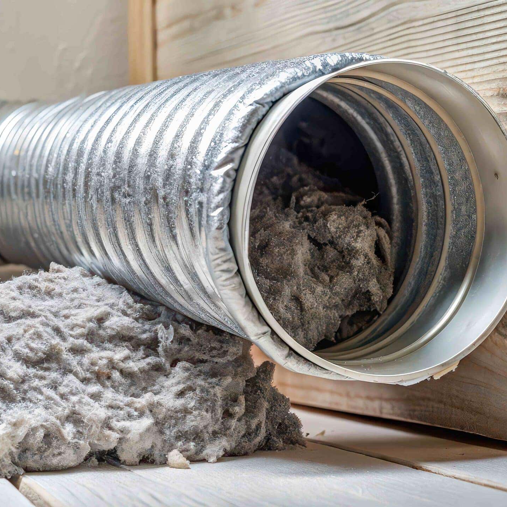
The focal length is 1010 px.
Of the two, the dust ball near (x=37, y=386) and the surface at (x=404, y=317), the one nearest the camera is the dust ball near (x=37, y=386).
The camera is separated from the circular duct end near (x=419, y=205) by 35 cm.
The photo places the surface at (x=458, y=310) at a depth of 33 cm.
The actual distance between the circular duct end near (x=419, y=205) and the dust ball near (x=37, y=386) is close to 15 cm.
